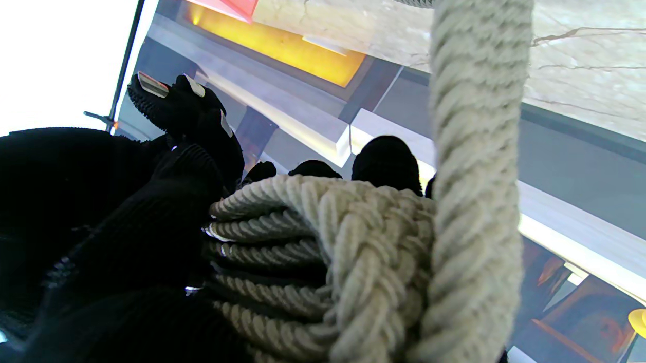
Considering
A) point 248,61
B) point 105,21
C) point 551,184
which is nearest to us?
point 551,184

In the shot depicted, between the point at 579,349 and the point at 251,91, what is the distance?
64.6 cm

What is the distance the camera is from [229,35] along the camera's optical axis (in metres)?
0.701

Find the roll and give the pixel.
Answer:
(376, 264)

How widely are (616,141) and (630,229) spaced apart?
9.0 cm

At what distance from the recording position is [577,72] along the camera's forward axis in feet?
0.759

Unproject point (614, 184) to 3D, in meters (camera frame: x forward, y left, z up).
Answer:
(0.288, -0.294, -0.003)

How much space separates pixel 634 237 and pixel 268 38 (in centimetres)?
65.9

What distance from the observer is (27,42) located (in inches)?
28.27

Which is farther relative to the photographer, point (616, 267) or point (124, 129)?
point (124, 129)

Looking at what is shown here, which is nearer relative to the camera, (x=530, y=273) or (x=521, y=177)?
(x=530, y=273)

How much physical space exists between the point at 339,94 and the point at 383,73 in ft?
0.261

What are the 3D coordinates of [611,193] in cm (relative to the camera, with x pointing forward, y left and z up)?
(28.7, -29.0, -1.2)

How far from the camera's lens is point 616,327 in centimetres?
25.9

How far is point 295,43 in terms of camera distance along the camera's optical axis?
0.578 meters

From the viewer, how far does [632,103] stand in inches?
9.16

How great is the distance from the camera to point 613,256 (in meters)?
0.273

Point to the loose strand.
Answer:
(475, 150)

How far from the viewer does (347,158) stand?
0.455 metres
